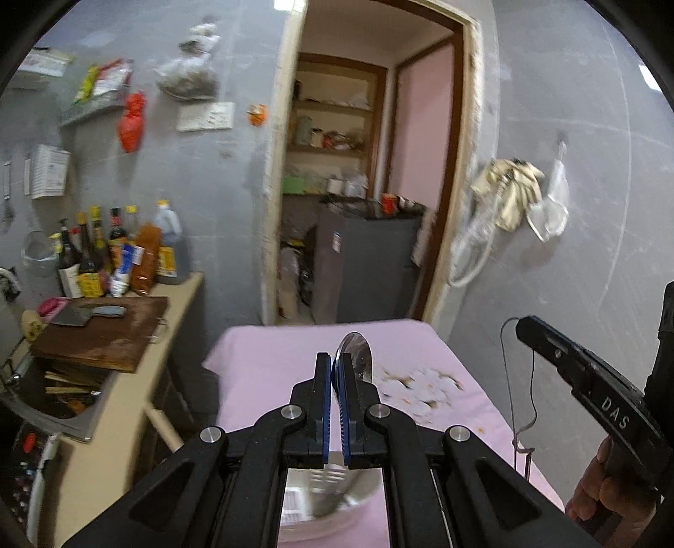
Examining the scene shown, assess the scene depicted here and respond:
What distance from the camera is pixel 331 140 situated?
1810mm

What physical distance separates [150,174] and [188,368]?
0.745 meters

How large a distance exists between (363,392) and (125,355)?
0.492m

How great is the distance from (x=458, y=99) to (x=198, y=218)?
1.085 m

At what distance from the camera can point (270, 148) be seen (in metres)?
0.664

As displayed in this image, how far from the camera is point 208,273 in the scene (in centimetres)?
78.4

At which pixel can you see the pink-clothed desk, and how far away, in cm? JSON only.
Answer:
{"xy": [270, 363], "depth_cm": 45.9}

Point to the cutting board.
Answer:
[105, 337]

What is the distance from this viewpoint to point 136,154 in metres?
0.540

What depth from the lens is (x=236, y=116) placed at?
586 millimetres

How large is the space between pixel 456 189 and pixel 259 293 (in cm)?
84.8

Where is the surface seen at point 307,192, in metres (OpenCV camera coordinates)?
(-0.194, -0.785, 1.887)

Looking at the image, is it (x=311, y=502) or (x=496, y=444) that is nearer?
(x=311, y=502)

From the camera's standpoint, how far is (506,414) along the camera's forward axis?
75.4 centimetres

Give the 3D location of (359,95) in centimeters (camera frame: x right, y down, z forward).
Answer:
(21.2, -160.6, 164.3)

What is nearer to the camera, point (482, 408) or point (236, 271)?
point (482, 408)

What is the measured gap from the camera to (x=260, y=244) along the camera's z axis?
0.796 meters

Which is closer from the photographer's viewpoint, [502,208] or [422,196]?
[502,208]

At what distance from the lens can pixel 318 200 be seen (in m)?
1.973

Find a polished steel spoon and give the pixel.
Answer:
(354, 352)
